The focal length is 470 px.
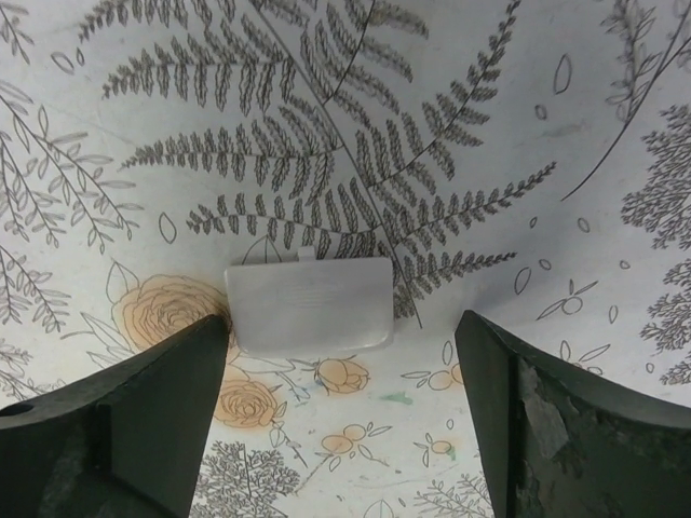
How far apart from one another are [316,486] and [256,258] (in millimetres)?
118

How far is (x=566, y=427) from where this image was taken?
76mm

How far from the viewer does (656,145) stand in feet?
0.393

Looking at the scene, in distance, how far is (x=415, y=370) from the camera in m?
0.163

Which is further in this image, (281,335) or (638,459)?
(281,335)

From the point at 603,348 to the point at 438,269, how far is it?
0.226ft

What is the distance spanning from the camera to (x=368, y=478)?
0.198 meters

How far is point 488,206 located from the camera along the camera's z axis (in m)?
0.129

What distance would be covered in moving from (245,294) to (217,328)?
0.043ft

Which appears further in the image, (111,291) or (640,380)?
(640,380)

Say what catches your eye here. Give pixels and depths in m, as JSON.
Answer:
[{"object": "small flat white cover", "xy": [310, 305], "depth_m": 0.145}]

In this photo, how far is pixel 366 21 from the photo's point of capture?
103mm

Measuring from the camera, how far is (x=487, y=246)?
136 mm

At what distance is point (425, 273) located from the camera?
0.140m

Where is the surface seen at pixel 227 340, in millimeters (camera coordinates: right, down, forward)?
(-38, 26, 149)

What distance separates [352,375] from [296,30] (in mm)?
110

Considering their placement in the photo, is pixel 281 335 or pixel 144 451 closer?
pixel 144 451

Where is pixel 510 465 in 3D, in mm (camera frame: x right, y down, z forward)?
(36, 45, 101)
